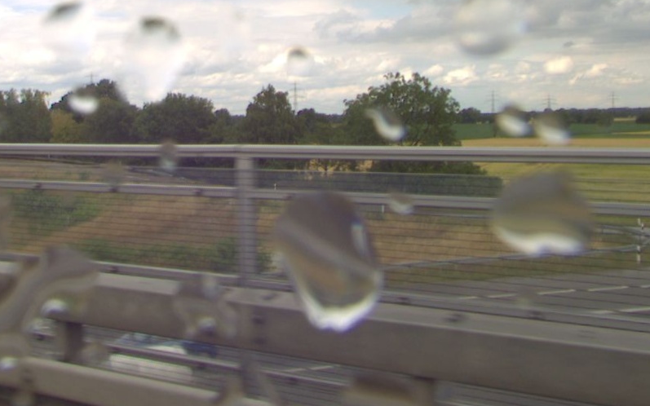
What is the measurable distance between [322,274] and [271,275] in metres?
4.13

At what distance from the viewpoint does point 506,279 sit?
154 feet

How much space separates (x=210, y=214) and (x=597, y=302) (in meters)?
42.3

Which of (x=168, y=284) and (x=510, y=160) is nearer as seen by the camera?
(x=510, y=160)

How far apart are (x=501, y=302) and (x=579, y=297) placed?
4.12 meters

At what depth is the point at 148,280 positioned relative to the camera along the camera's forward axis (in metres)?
42.4

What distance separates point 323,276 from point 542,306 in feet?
40.7

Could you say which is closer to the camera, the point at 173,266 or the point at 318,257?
the point at 173,266

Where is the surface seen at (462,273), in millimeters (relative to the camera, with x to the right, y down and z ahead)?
(7490, 3791, 48946)

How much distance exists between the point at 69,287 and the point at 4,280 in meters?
5.96

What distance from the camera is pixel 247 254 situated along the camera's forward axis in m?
46.0

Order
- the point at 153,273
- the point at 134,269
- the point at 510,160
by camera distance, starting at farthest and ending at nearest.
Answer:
1. the point at 134,269
2. the point at 153,273
3. the point at 510,160

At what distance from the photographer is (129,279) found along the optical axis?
44.0m

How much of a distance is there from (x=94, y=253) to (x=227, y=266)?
747 centimetres

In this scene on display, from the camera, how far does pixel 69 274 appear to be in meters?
42.4

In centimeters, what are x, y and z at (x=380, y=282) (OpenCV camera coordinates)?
(276, 412, 4585)

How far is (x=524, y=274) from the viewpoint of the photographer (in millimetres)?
48096

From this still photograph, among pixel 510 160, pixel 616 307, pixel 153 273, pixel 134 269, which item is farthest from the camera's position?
pixel 134 269

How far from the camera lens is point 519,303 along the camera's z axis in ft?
134

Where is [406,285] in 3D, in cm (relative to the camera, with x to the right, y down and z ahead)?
(407, 417, 4485)

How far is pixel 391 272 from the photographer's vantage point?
4951cm

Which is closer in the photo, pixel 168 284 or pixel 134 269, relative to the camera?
pixel 168 284

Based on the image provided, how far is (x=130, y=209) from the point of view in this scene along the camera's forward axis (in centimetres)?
7768
